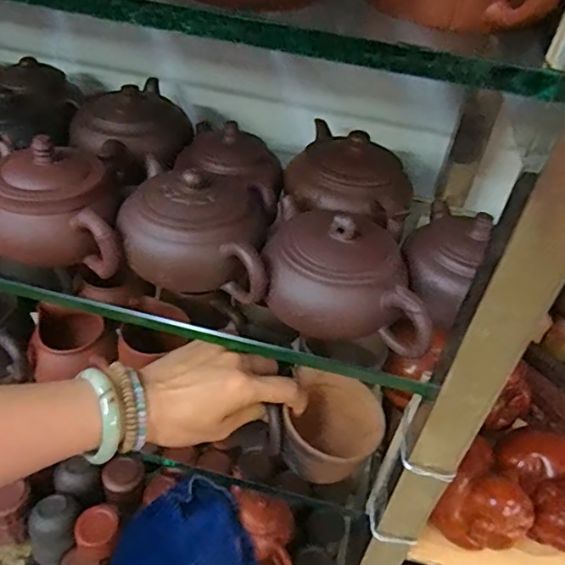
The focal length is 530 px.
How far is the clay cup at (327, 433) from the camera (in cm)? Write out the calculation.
Edges: (324, 371), (324, 485)
True size ~ 9.7 cm
Apparent size = 485 - 371 = 114 px
Depth = focal length * true size / apparent size = 530 * 9.7 / 114 = 45.1 cm
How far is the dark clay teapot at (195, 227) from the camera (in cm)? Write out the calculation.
Edges: (115, 220), (273, 219)
True size ~ 11.1 cm
Apparent size = sqrt((273 - 115)**2 + (220 - 219)**2) = 158 px
Depth = focal length * true size / apparent size = 530 * 11.1 / 158 = 37.2 cm
